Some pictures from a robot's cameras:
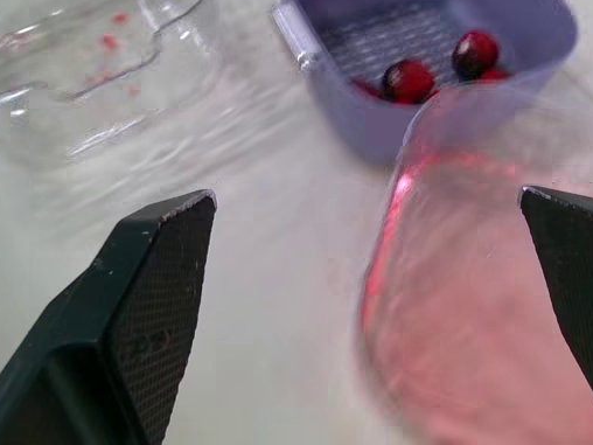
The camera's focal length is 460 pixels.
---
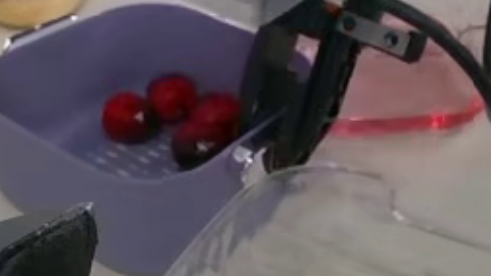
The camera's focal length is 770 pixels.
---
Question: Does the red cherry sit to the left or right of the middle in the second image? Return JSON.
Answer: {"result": "left"}

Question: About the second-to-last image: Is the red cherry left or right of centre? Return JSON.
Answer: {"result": "right"}

